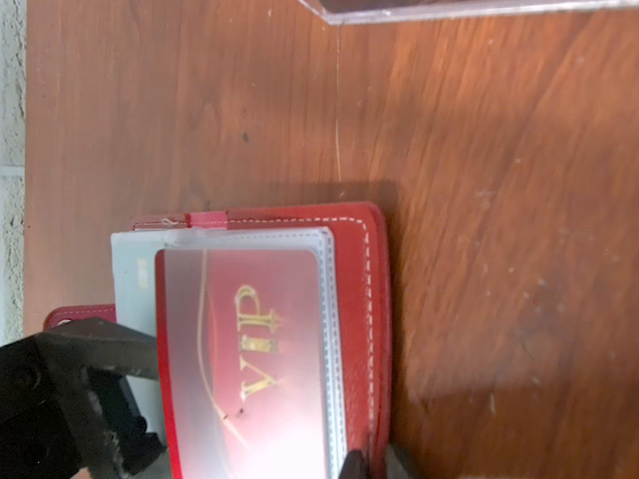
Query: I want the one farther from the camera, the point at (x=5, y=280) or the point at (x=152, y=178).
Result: The point at (x=5, y=280)
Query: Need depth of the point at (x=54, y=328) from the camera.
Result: Approximately 15.2 cm
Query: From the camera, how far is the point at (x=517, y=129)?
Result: Approximately 7.1 cm
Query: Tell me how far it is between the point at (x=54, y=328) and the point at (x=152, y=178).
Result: Approximately 7.7 cm
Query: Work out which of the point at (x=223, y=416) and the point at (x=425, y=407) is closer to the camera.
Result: The point at (x=425, y=407)
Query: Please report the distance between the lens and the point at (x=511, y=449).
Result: Approximately 7.3 cm
